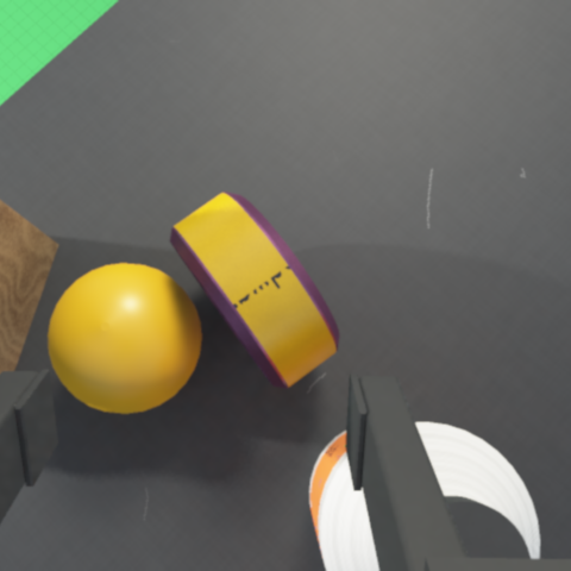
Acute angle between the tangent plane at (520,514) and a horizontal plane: 54°
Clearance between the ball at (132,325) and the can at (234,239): 0.3 inches
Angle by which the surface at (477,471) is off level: 54°
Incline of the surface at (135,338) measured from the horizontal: 23°
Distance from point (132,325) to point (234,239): 2.2 inches
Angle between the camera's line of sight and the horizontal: 78°
